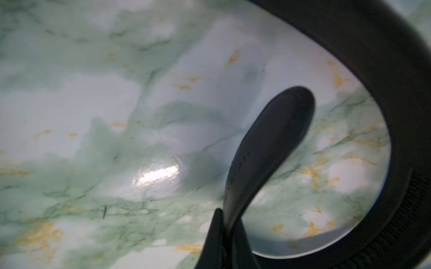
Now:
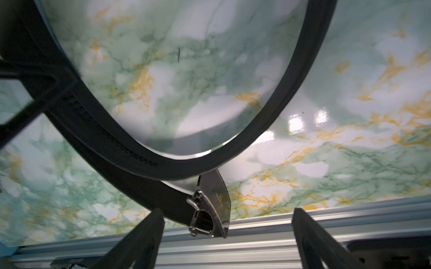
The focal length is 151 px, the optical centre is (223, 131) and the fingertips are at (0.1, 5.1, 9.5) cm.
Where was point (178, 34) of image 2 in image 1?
[105, 194]
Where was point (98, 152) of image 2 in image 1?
out of view
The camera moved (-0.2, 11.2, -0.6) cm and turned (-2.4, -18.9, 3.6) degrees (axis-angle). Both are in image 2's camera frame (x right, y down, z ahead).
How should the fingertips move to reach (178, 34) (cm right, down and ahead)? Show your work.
In image 1: (105, 194)
Lens distortion: small
Without the rotation = (105, 194) rotated by (2.4, 18.9, -3.6) degrees = (175, 182)
Parallax in y = 182 - 34 = 148 px
Pixels from centre = 182 - 131 = 51 px
Depth = (focal length * move down - pixels from centre * move ahead) / parallax = (151 * 11.2 - 51 * (-0.6)) / 148 = (1691.2 - (-30.6)) / 148 = 1721.8 / 148 = 11.6 cm
Right of the camera: about -3.5 cm
Down from the camera: about -7.0 cm
Offset = (right, down, depth) - fingertips = (-3.5, -7.0, 11.6) - (0.1, 5.1, 9.5) = (-3.6, -12.1, 2.1) cm
Between the fingers? no
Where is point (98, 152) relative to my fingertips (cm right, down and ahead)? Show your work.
In image 1: out of view, so can't triangulate
Depth by eye: about 13.5 cm
Right of the camera: about -11.2 cm
Down from the camera: about 1.7 cm
Offset = (right, down, depth) - fingertips = (-11.2, 1.7, 13.5) - (0.1, 5.1, 9.5) = (-11.3, -3.4, 4.0) cm
Between the fingers? no
